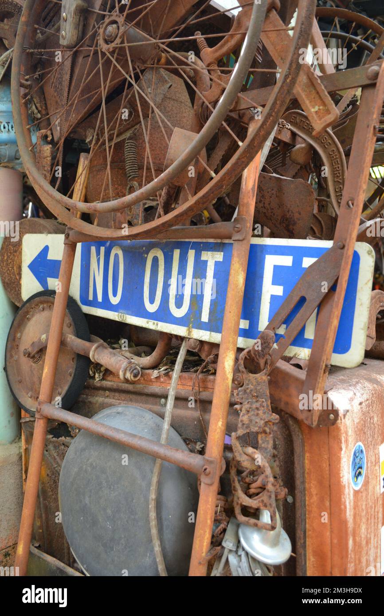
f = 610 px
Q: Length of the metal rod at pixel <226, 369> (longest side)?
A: It's 0.89m long.
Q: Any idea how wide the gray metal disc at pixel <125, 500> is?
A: I'd say 0.37m.
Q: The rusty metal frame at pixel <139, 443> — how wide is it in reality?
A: My estimate is 0.40m.
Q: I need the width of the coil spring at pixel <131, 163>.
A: Somewhere near 0.03m.
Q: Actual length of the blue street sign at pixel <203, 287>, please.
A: It measures roughly 0.78m.
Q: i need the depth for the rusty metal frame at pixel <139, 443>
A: It's about 1.26m away.
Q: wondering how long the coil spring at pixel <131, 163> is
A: It comes to about 0.15m.
